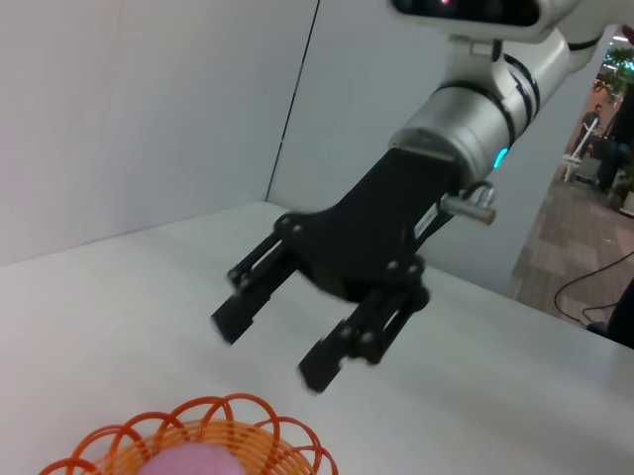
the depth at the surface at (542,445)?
About 48.3 cm

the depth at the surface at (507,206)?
About 78.5 cm

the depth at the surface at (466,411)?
About 49.9 cm

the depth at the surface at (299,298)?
About 61.7 cm

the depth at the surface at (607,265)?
About 303.3 cm

